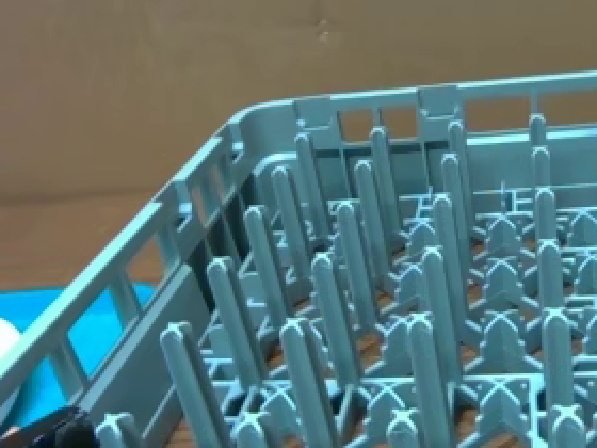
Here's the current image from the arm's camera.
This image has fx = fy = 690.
As far as I can tell, the spot at [457, 318] is 380 millimetres from the camera.
From the viewpoint of this photo, the spot at [184, 180] is 430 millimetres away.
Comparing the spot at [540, 43] with the spot at [216, 267], the nearer to the camera is the spot at [216, 267].
From where the picture was taken, the spot at [35, 86] is about 676 millimetres away.
The estimated depth of the spot at [453, 186] from the camera is 455 millimetres.
The distance from the camera to the spot at [574, 33] is 531 millimetres.
A string stretched from the spot at [574, 33] to the spot at [453, 186] would measure 194 millimetres.
